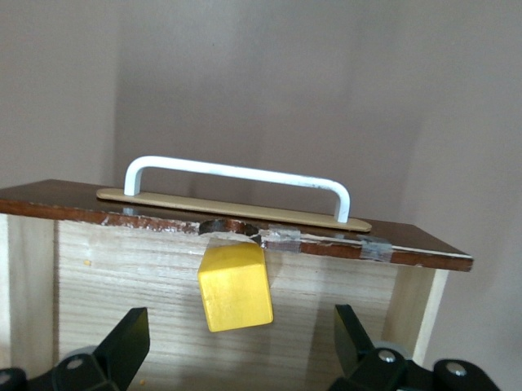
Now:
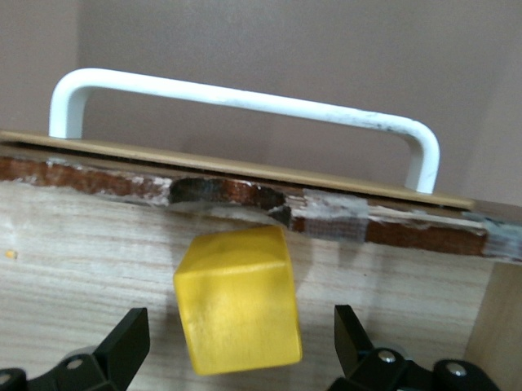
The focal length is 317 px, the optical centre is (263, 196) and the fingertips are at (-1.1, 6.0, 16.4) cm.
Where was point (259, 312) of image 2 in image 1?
[246, 293]
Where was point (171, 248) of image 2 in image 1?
[191, 257]
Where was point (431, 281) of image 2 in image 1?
[359, 275]
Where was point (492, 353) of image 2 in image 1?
[396, 319]
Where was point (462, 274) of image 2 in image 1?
[379, 270]
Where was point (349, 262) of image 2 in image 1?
[306, 264]
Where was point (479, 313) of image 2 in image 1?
[392, 295]
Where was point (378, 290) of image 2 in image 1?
[325, 281]
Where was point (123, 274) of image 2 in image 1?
[159, 274]
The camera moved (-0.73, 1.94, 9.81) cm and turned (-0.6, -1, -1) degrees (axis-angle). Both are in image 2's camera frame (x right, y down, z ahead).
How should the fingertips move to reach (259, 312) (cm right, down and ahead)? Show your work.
In image 1: (246, 293)
Lens distortion: small
With the camera's turn undone = (246, 293) rotated by (0.6, 1, 1) degrees = (250, 289)
Disparity in y = 289 - 312 = -23 px
Pixels from centre = 289 - 196 = 93 px
Depth = (focal length * move down - pixels from centre * move ahead) / disparity = (317 * 1.94 - 93 * 9.81) / (-23) = (614.98 - 912.33) / (-23) = -297.35 / (-23) = 12.9 cm
Right of the camera = (x - centre x) * depth / focal length = (259 - 263) * 12.9 / 317 = -0.2 cm
Down from the camera = (y - centre y) * depth / focal length = (312 - 196) * 12.9 / 317 = 4.7 cm
From the fingertips = (right, down, depth) - fingertips = (-0.2, 4.7, 12.9) - (-1.1, 6.0, 16.4) = (0.9, -1.3, -3.5) cm
Between the fingers? maybe
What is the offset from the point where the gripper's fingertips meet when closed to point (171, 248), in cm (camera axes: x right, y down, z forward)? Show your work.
In image 1: (191, 257)
Lens distortion: small
With the camera's turn undone = (191, 257) rotated by (0.6, 1, 1) degrees = (196, 252)
Disparity in x = 196 - 171 = 25 px
Pixels from centre = 196 - 263 = -67 px
Depth = (focal length * move right - pixels from centre * move ahead) / disparity = (317 * (-0.73) - (-67) * 9.81) / 25 = (-231.41 - (-657.27)) / 25 = 425.86 / 25 = 17.0 cm
Right of the camera = (x - centre x) * depth / focal length = (171 - 263) * 17.0 / 317 = -4.9 cm
Down from the camera = (y - centre y) * depth / focal length = (248 - 196) * 17.0 / 317 = 2.8 cm
From the fingertips = (right, down, depth) - fingertips = (-4.9, 2.8, 17.0) - (-1.1, 6.0, 16.4) = (-3.8, -3.2, 0.6) cm
Between the fingers? no
